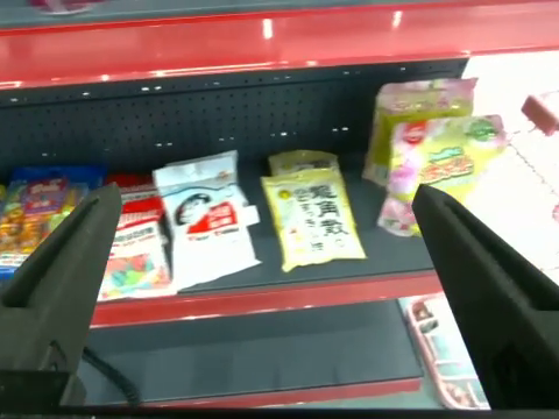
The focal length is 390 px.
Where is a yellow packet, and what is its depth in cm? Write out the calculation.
Pixel: (315, 215)
Endpoints: (274, 227), (349, 209)
Span in pixels = √((349 - 274)² + (227 - 209)²) = 77 px
Real span ≈ 13.4 cm
Depth = focal length · real span / span in pixels = 390 · 13.4 / 77 = 67.9 cm
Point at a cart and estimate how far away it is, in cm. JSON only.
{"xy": [438, 347], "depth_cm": 95.8}
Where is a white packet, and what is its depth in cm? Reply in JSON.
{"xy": [203, 221], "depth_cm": 62.9}
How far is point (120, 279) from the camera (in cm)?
59.4
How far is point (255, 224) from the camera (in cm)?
66.8
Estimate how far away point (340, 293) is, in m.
0.62
